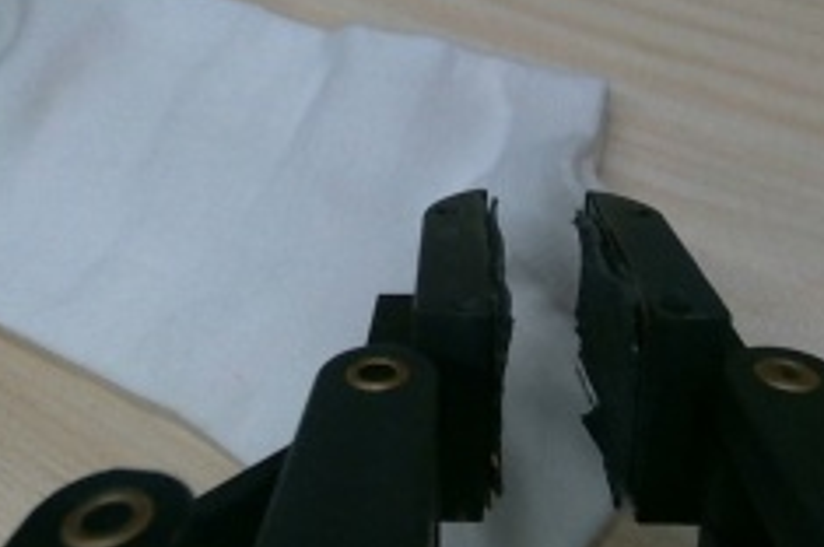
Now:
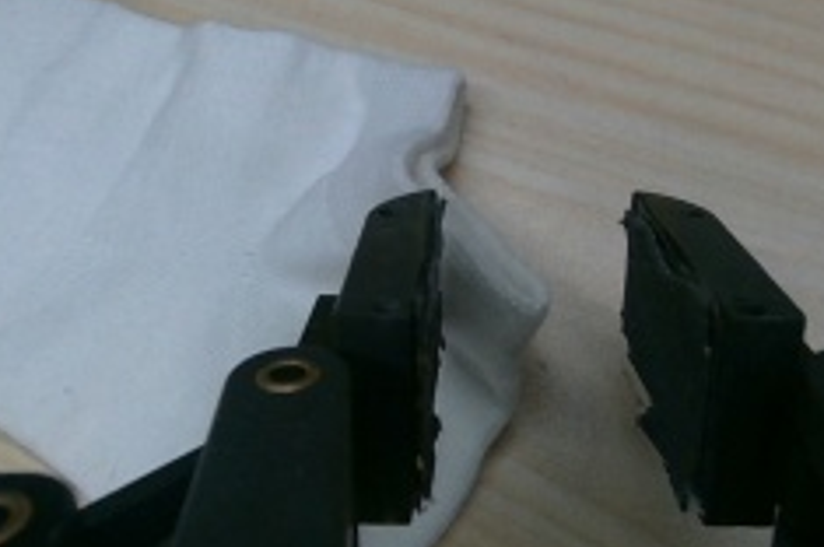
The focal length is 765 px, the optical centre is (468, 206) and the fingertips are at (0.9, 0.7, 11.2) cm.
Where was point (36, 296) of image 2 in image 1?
[200, 285]
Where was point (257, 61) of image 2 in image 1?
[406, 64]
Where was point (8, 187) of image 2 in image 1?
[166, 180]
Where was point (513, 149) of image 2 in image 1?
[655, 155]
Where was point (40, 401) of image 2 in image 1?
[212, 385]
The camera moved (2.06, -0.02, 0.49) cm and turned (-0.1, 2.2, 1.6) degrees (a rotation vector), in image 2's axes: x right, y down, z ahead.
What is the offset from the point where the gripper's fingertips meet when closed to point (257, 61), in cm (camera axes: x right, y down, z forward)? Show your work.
Same point in image 1: (406, 64)
Lens distortion: small
Corrected for the turn = (406, 64) rotated by (0.1, -2.2, -1.6) degrees = (372, 64)
Disparity in x = 372 - 257 = 115 px
Pixels from centre = 372 - 468 = -96 px
Depth = (focal length · move right - pixels from centre · move ahead) / disparity = (765 · 2.06 - (-96) · 0.49) / 115 = (1575.9 - (-47.04)) / 115 = 1622.94 / 115 = 14.1 cm
Right of the camera = (x - centre x) · depth / focal length = (257 - 468) · 14.1 / 765 = -3.9 cm
Down from the camera = (y - centre y) · depth / focal length = (61 - 206) · 14.1 / 765 = -2.7 cm
From the fingertips = (right, down, depth) - fingertips = (-3.9, -2.7, 14.1) - (0.9, 0.7, 11.2) = (-4.8, -3.4, 2.9) cm
Between the fingers? no
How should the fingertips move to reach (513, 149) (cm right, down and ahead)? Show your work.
Same point in image 1: (655, 155)
Lens distortion: small
Corrected for the turn = (655, 155) rotated by (0.1, -2.2, -1.6) degrees = (623, 149)
Disparity in x = 623 - 513 = 110 px
Pixels from centre = 623 - 468 = 155 px
Depth = (focal length · move right - pixels from centre · move ahead) / disparity = (765 · 2.06 - 155 · 0.49) / 110 = (1575.9 - 75.95) / 110 = 1499.95 / 110 = 13.6 cm
Right of the camera = (x - centre x) · depth / focal length = (513 - 468) · 13.6 / 765 = 0.8 cm
Down from the camera = (y - centre y) · depth / focal length = (149 - 206) · 13.6 / 765 = -1.0 cm
From the fingertips = (right, down, depth) - fingertips = (0.8, -1.0, 13.6) - (0.9, 0.7, 11.2) = (-0.1, -1.7, 2.4) cm
Between the fingers? no
